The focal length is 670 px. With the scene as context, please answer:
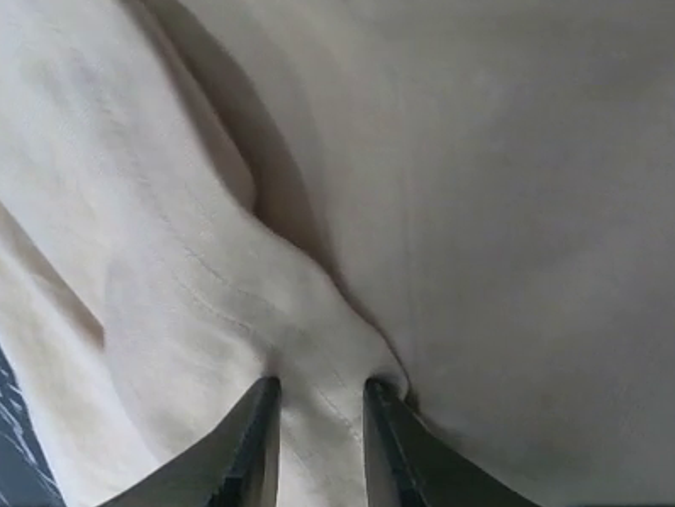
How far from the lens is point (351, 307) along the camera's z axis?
143 millimetres

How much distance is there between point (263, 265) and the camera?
14.4 centimetres

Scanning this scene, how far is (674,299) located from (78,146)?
0.130m

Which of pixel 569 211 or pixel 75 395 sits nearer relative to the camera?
pixel 569 211

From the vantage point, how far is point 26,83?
159 mm

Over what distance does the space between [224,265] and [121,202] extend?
0.031m

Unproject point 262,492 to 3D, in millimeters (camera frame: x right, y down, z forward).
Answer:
(-13, 41, 111)

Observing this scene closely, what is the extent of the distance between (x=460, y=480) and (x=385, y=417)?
0.100ft

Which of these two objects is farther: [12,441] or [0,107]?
[12,441]

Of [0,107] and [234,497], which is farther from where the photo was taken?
[0,107]

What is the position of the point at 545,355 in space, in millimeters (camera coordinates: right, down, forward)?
(41, 20, 130)

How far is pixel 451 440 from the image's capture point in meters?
0.144

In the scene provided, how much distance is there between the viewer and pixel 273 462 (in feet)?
0.436

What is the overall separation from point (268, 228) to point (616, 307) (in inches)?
2.89

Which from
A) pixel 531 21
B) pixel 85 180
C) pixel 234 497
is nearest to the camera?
pixel 234 497

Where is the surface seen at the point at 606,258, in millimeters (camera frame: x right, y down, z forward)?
(48, 1, 120)

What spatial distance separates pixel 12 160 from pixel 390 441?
0.127 meters

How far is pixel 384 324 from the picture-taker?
0.464ft

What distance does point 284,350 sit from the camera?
0.151 m

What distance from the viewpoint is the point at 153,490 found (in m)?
0.084

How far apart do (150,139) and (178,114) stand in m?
0.010

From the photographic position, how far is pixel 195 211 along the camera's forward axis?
147mm

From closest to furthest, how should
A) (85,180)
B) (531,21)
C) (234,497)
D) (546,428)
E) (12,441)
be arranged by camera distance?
(234,497) < (531,21) < (546,428) < (85,180) < (12,441)
